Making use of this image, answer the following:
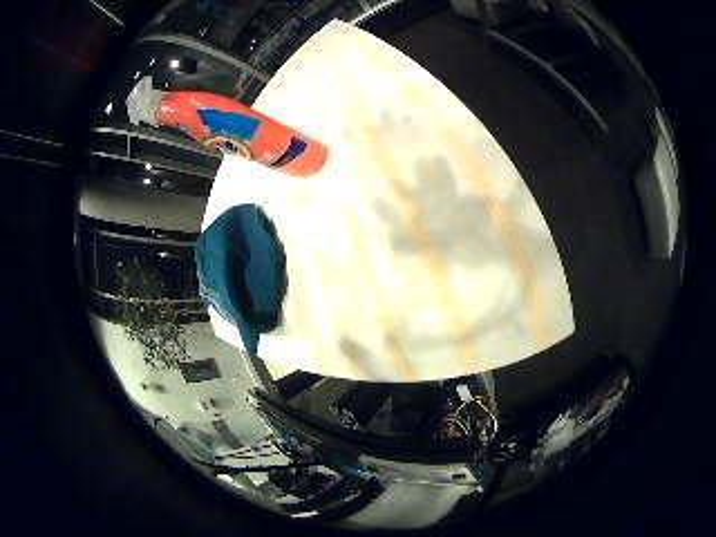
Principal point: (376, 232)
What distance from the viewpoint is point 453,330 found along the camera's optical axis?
12.4 centimetres

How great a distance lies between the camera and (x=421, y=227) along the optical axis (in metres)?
0.15

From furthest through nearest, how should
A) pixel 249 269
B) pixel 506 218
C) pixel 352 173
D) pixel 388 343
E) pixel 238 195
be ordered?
pixel 238 195, pixel 249 269, pixel 352 173, pixel 388 343, pixel 506 218

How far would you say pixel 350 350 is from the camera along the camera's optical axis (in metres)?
0.17

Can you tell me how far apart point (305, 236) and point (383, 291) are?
0.449ft

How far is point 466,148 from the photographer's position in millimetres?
137

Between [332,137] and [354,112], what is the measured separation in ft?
0.15

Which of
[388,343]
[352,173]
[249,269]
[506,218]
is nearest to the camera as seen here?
[506,218]

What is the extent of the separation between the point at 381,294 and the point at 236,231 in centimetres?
28.4

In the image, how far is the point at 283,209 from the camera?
26.3cm

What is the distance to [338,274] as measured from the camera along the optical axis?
190 mm

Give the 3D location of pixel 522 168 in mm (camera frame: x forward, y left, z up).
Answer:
(118, -126, 45)

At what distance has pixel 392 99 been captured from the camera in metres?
0.18

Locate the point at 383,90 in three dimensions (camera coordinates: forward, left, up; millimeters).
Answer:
(192, -4, 172)

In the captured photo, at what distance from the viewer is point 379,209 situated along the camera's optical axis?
17.3 cm

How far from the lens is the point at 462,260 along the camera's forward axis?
5.10 inches

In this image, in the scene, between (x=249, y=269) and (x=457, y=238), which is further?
(x=249, y=269)

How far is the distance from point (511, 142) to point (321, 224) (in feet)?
0.75

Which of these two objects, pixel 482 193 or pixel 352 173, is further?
pixel 352 173

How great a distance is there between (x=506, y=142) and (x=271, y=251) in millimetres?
325

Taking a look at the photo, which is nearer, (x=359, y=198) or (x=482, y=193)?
(x=482, y=193)

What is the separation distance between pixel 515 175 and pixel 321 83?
0.37 metres

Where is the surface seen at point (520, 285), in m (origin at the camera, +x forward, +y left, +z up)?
(0.104, -0.110, -0.052)
